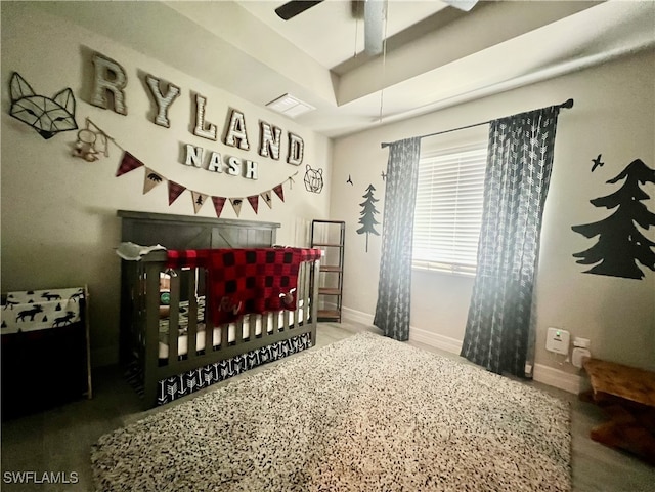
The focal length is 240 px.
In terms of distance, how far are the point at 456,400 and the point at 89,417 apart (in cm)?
211

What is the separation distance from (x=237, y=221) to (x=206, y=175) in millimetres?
500

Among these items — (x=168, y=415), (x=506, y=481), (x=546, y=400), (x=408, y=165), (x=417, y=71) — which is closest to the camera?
(x=506, y=481)

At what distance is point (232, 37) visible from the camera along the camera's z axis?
5.60 ft

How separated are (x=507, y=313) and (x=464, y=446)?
1159 mm

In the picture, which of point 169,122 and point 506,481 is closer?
point 506,481

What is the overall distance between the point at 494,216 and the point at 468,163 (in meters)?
0.60

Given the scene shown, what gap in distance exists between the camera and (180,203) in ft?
6.88

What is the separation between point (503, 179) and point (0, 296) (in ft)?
11.4

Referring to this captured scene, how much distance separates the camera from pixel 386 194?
269 centimetres

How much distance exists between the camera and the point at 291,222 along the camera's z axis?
9.76 ft

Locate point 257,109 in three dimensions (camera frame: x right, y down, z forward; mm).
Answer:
(-739, -1440, 2523)

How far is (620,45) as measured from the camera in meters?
1.51

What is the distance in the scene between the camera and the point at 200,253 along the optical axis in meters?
1.49

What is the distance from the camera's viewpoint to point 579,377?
5.65 ft

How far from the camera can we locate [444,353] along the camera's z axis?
2.28 metres

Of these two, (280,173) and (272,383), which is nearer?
(272,383)

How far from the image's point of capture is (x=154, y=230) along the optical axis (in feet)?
6.32

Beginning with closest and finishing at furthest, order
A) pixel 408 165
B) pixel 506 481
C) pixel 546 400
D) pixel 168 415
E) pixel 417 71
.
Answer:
pixel 506 481
pixel 168 415
pixel 546 400
pixel 417 71
pixel 408 165

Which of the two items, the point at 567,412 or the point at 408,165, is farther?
the point at 408,165

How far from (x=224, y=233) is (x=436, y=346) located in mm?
2391

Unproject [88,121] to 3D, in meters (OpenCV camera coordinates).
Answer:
(-1.65, -0.86, 1.65)

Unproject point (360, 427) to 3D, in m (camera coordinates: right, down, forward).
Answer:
(0.18, 0.96, 1.26)
